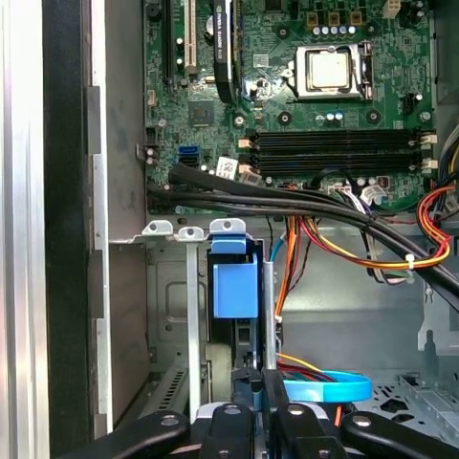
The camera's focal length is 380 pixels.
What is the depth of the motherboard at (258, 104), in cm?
32.4
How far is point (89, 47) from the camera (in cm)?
17.4
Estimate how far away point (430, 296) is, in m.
0.275
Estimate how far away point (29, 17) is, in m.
0.351
